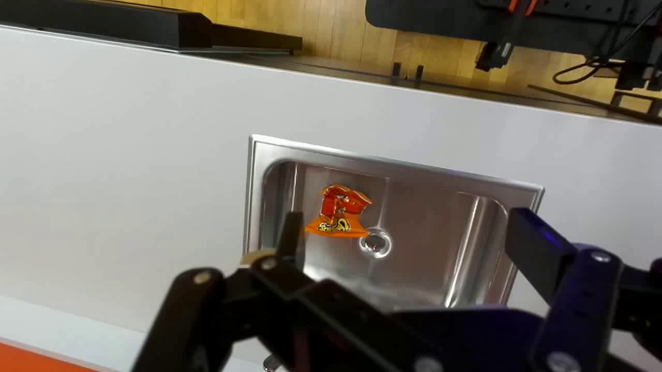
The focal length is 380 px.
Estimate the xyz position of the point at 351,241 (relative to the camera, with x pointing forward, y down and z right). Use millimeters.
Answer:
(787, 112, 38)

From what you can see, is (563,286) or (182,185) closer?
(563,286)

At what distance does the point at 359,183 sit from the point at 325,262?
0.20 metres

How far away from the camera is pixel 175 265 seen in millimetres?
764

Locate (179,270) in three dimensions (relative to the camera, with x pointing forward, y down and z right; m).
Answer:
(0.766, 0.169, -0.312)

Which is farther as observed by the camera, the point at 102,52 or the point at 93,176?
the point at 93,176

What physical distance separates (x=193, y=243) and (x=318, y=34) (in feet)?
2.92

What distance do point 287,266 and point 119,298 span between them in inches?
34.02

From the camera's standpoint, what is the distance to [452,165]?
60.5cm

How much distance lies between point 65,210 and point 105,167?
151 millimetres

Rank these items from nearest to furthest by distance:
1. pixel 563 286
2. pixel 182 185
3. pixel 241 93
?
pixel 563 286 → pixel 241 93 → pixel 182 185

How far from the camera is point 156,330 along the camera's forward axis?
8.9 centimetres

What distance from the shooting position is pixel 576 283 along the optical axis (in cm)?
9.6

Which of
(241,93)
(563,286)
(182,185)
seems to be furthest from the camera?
(182,185)

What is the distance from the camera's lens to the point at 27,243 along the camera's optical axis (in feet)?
2.69

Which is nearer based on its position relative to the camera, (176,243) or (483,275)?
(483,275)

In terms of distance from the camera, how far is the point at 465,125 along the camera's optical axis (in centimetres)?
58.5

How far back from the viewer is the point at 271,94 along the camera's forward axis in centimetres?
61.5

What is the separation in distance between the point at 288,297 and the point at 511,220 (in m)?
0.10

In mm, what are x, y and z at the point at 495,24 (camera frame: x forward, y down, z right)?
(650, -280, 276)

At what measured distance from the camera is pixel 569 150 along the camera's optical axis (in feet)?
1.88

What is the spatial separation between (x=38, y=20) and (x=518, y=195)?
0.86 metres

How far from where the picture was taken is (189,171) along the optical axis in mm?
688
